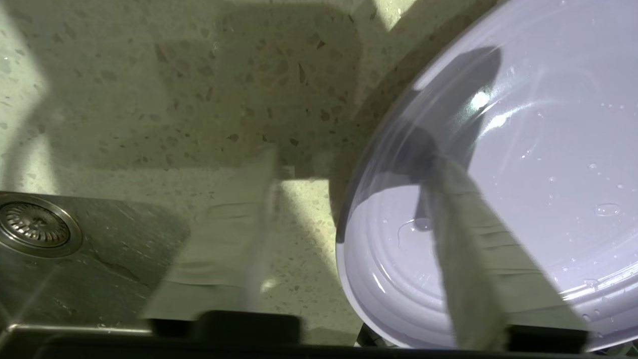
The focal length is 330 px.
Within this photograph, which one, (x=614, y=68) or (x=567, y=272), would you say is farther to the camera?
(x=567, y=272)

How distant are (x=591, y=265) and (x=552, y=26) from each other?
5.36 inches

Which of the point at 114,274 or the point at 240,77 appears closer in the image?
the point at 240,77

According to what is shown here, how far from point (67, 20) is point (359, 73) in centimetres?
9.4

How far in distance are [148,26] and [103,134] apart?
47 mm

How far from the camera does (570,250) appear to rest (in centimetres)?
16.4

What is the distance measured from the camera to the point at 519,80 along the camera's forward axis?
115 mm

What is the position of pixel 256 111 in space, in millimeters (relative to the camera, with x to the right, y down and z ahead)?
(-23, -25, 121)

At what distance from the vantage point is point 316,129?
0.127 metres

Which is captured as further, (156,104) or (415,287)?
(415,287)

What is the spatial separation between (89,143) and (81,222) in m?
0.045

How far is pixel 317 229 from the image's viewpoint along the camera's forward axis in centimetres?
15.8

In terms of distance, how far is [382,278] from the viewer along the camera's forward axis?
0.163 meters

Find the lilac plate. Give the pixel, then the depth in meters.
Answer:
(526, 175), 0.139 meters

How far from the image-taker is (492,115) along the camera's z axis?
0.403ft

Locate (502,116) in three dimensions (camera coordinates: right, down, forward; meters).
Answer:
(0.071, -0.024, 0.124)

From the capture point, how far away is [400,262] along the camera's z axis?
163 mm

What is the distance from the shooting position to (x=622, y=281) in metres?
0.172
